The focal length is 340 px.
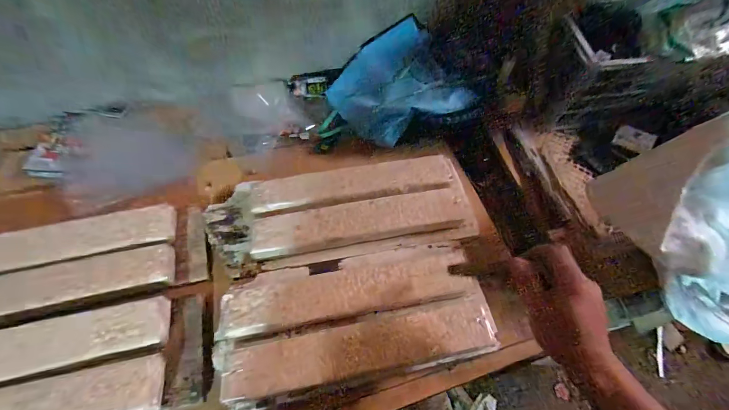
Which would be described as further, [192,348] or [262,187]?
[262,187]

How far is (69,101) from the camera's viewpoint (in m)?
0.705

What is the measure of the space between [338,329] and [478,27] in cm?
63.7

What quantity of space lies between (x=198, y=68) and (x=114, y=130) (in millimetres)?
247

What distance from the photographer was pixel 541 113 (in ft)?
2.394

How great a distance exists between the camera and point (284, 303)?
49.1 centimetres

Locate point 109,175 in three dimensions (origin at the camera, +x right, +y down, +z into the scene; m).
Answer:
(-0.572, -0.066, 0.765)

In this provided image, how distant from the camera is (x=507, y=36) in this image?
0.676 m

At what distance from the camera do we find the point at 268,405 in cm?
45.9

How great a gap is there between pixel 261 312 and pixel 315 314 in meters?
0.077

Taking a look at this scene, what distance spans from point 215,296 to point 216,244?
0.089 meters

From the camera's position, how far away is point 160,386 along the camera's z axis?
454 mm

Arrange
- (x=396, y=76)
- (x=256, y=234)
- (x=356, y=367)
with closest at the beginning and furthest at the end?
1. (x=356, y=367)
2. (x=256, y=234)
3. (x=396, y=76)

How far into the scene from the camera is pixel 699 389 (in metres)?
1.289

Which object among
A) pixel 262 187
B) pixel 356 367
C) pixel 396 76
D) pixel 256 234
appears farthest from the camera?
pixel 396 76

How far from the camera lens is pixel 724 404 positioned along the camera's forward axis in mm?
1258

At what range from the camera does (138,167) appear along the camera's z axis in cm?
80.7

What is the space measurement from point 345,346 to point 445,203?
11.83 inches

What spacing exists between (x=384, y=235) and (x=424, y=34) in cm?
45.7

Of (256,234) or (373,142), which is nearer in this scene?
(256,234)

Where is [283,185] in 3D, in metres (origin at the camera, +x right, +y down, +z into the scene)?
(-0.151, -0.036, 0.629)

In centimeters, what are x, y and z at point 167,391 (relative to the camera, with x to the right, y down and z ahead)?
(-26.6, 25.2, 45.9)

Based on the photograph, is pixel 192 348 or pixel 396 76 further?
pixel 396 76
